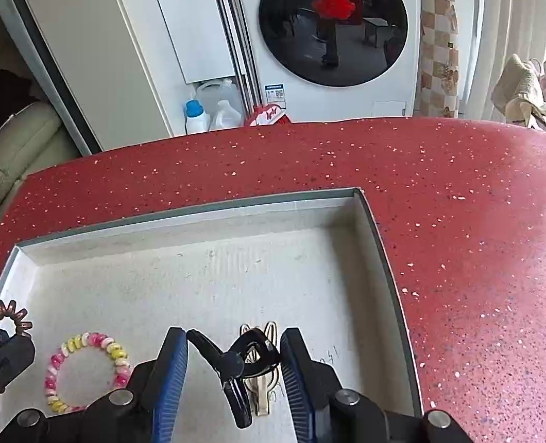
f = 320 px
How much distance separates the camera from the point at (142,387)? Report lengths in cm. 7.0 cm
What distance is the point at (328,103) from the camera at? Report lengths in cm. 111.5 cm
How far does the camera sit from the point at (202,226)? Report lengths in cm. 21.7 cm
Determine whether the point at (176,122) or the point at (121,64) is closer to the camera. the point at (121,64)
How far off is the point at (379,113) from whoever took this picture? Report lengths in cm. 113.2 cm
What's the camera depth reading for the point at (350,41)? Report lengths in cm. 92.8 cm
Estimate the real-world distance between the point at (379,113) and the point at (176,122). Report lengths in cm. 74.6 cm
